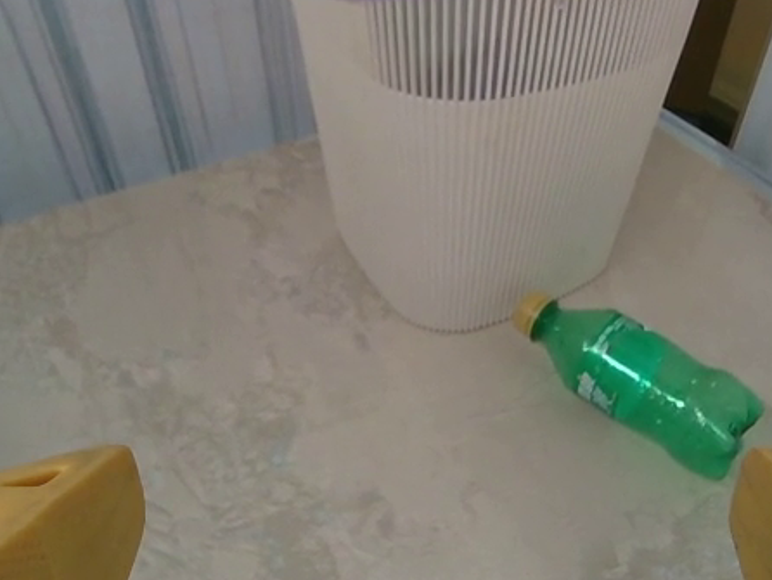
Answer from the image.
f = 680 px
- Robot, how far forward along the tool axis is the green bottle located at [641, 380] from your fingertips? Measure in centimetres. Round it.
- About 26 cm along the axis.
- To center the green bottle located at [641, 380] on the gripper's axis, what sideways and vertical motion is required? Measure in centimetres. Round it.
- You'd move 12 cm right and 19 cm down.
